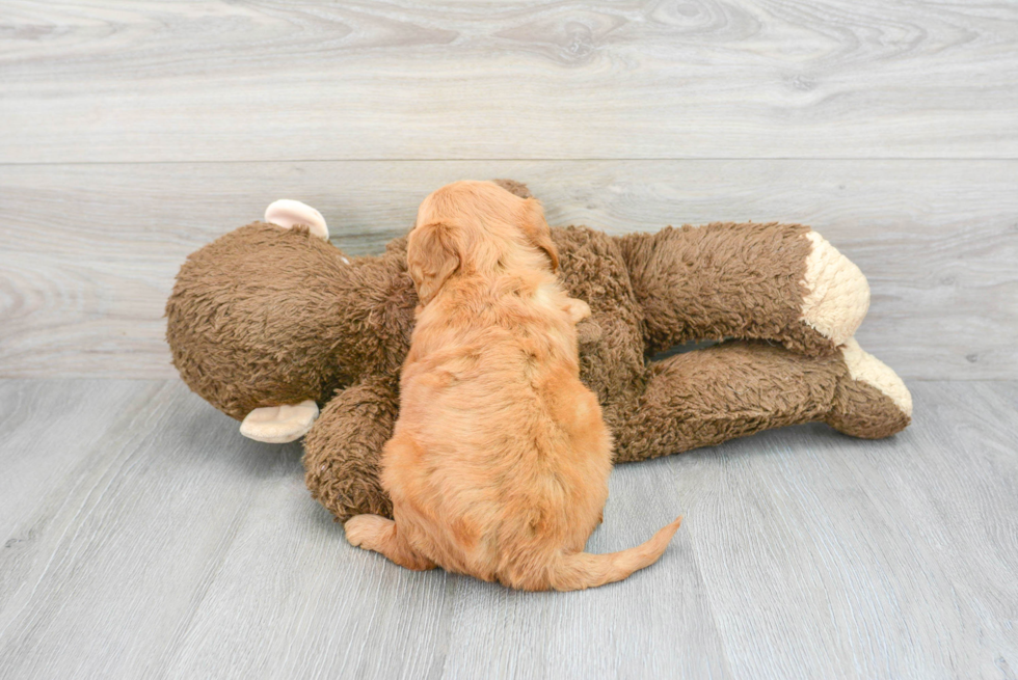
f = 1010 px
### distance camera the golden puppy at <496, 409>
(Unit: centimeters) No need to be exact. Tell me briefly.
The camera sees the golden puppy at <496, 409> at a depth of 64 centimeters.

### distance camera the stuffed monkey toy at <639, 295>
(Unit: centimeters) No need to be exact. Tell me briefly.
The camera sees the stuffed monkey toy at <639, 295> at a depth of 82 centimeters.

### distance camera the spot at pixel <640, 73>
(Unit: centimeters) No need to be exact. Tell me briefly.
The camera sees the spot at pixel <640, 73> at a depth of 81 centimeters.

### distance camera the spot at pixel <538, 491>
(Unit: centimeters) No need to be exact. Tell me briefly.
The camera sees the spot at pixel <538, 491> at a depth of 63 centimeters.

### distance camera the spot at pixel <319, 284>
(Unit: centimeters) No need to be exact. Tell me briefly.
The camera sees the spot at pixel <319, 284> at a depth of 77 centimeters.

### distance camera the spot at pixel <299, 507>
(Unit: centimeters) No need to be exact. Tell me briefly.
The camera sees the spot at pixel <299, 507> at a depth of 76 centimeters.

